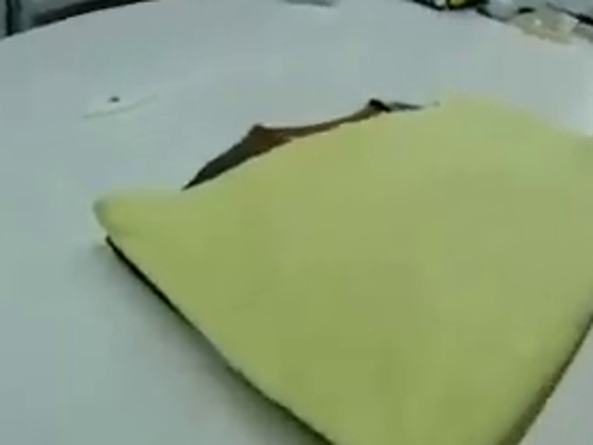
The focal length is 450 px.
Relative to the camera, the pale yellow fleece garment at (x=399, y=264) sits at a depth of 186 mm.
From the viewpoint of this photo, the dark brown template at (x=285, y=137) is 301 mm away.
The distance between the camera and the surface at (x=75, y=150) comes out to 296 mm.
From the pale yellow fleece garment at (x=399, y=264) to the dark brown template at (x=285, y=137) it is 146 mm.
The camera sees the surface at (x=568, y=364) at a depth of 161 mm.
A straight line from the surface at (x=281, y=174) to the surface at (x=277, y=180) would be 8 mm long.
